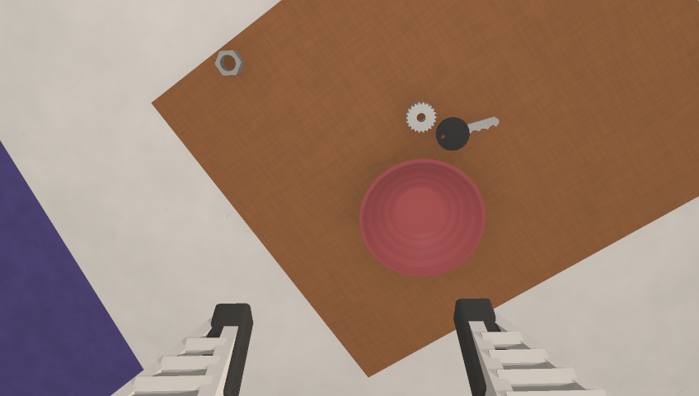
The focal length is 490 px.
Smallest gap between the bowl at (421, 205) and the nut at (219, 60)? ~5.6 inches
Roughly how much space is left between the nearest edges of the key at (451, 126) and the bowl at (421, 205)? ~0.7 inches
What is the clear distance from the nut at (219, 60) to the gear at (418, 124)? ~5.5 inches
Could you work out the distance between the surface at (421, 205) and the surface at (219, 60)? ~8.2 inches
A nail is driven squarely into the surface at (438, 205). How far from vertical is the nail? ~0°
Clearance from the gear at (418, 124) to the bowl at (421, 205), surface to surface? ~0.9 inches
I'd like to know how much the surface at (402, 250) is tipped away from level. ~35°
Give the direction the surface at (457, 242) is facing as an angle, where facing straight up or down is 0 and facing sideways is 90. ~40°
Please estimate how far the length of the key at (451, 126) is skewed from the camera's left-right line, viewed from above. ~34°
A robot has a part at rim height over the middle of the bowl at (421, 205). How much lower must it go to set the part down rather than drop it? ~0.9 inches
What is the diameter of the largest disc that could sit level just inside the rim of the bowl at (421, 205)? ~3.9 inches
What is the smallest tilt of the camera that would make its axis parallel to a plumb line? ~18°
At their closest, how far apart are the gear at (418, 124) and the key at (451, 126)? ~0.2 inches
